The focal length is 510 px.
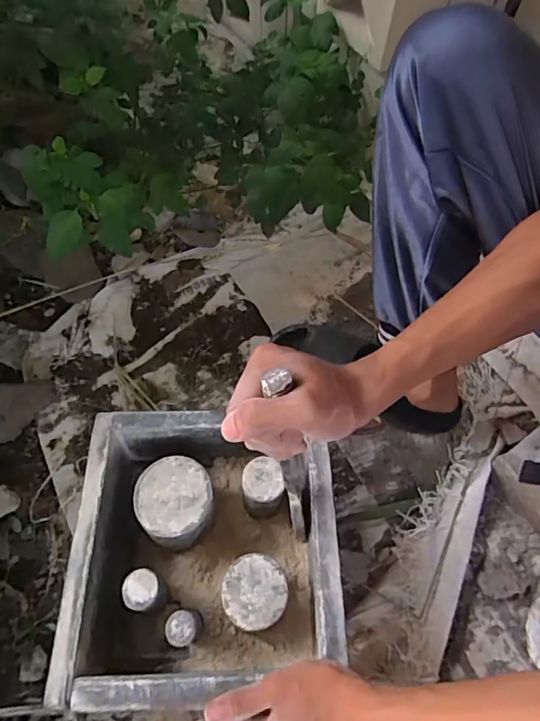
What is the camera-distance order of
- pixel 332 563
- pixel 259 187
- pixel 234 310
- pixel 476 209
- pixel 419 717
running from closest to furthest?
pixel 419 717
pixel 476 209
pixel 332 563
pixel 259 187
pixel 234 310

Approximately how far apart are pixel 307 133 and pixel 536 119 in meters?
0.30

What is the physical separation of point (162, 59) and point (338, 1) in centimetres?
46.6

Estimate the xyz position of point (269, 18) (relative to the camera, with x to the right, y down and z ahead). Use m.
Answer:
(-0.001, -0.613, 0.837)

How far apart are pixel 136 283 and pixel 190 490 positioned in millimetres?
366

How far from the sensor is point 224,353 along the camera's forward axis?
2.429 ft

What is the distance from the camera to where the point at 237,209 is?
0.86m

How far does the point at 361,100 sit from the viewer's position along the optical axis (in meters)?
0.82

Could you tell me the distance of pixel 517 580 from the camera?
2.041ft

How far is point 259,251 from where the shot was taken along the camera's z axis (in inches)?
31.85

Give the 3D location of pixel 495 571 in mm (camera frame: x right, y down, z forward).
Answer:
(263, 241, 628)

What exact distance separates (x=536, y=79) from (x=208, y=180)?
58.3 centimetres

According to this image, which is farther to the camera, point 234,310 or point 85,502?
point 234,310

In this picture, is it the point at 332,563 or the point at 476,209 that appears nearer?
the point at 476,209

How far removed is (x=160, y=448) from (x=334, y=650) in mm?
274

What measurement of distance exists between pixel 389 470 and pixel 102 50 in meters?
0.93

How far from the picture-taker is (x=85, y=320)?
2.358ft

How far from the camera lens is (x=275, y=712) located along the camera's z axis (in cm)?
42.5

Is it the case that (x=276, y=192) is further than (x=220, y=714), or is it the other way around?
(x=276, y=192)

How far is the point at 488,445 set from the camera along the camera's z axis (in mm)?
693

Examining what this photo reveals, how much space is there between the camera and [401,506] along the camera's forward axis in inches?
25.70

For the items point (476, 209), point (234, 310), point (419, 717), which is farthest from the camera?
point (234, 310)

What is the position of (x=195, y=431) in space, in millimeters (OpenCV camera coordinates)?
(-79, 72, 551)
